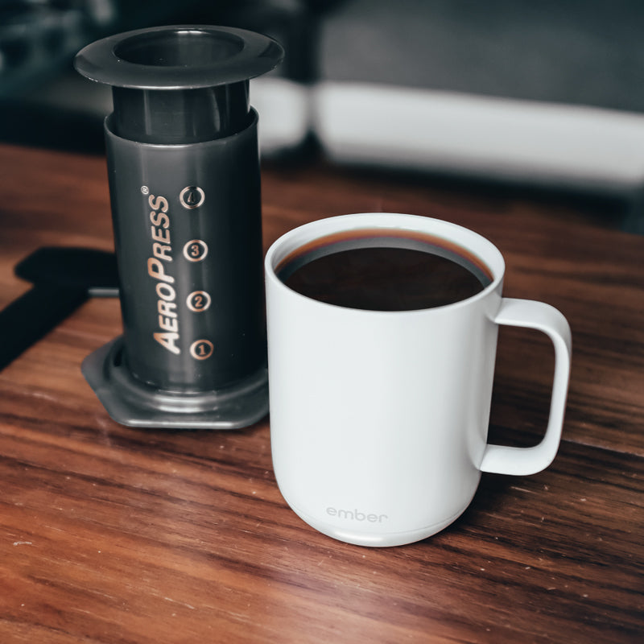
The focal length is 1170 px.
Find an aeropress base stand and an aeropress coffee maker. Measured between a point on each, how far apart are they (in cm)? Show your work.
Aeropress base stand: pixel (172, 404), depth ≈ 50.6 cm
Aeropress coffee maker: pixel (184, 225), depth ≈ 46.9 cm
Difference across the image ≈ 7.5 cm
Depth difference = 50.6 - 46.9 = 3.7 cm
Distance = √(difference across the image² + depth difference²) = √(7.5² + 3.7²) = 8.4 cm
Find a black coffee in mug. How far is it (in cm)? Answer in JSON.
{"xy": [384, 270], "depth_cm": 43.6}
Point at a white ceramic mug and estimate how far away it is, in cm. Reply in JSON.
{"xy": [393, 394], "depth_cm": 40.5}
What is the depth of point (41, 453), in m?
0.496
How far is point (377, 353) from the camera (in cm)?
39.8
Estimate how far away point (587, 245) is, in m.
0.666
